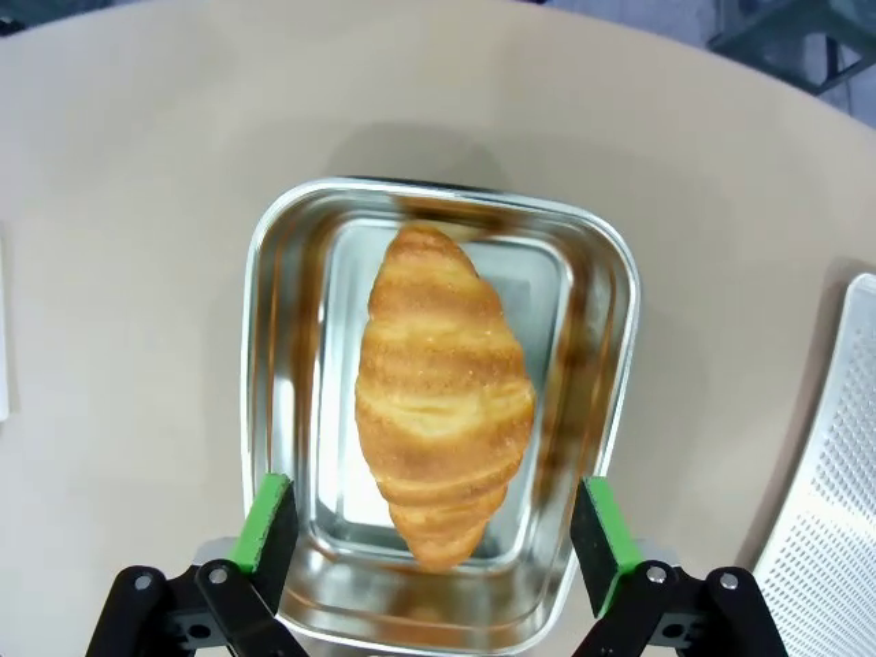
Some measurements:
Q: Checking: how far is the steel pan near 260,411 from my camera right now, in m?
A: 0.173 meters or so.
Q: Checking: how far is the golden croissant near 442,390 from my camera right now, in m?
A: 0.167 meters or so.
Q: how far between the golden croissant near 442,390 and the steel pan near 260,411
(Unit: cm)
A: About 6.8 centimeters, straight-line.
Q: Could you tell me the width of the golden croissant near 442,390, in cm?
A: It's about 6.8 centimeters across.
